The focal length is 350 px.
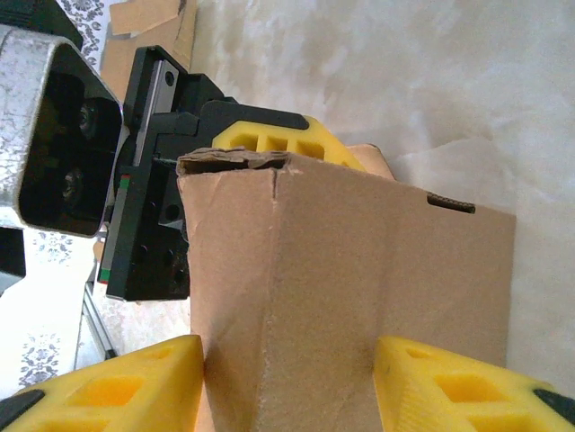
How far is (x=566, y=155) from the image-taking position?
0.510 ft

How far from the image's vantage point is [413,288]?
0.111 metres

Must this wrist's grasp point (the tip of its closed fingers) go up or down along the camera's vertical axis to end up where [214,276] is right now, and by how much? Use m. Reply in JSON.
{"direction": "up", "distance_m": 0.021}

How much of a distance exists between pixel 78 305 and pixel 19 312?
0.107 meters

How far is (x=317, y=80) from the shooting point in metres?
0.271

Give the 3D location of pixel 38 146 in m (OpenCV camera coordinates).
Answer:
(-0.051, -0.015, 0.072)

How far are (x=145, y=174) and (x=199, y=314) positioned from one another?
0.059 meters

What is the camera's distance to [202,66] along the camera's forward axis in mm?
408

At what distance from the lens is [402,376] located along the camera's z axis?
7.4 cm

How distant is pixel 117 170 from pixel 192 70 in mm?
336

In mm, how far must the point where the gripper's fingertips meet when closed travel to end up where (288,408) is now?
15

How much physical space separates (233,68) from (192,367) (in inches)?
13.20

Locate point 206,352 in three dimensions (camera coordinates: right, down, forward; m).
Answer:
(-0.022, 0.035, 0.094)

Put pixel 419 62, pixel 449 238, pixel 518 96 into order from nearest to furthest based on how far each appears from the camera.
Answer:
1. pixel 449 238
2. pixel 518 96
3. pixel 419 62

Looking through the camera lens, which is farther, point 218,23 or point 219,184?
point 218,23

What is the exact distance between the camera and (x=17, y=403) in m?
0.060

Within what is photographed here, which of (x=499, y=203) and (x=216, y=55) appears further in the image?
(x=216, y=55)

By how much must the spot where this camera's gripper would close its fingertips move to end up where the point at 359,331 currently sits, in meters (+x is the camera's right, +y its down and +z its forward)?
(0.019, -0.005, 0.001)

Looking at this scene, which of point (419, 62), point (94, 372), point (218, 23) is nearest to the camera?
point (94, 372)

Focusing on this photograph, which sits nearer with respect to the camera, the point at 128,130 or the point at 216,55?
the point at 128,130

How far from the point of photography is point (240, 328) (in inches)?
3.25

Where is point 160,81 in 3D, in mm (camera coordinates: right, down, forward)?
(-53, -57, 146)

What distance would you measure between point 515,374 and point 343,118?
0.681 ft

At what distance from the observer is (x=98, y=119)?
10.3cm

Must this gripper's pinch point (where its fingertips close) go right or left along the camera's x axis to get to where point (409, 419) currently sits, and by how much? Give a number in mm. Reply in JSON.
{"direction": "right", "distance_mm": 24}

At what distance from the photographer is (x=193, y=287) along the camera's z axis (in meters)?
0.102

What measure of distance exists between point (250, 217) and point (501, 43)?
0.572ft
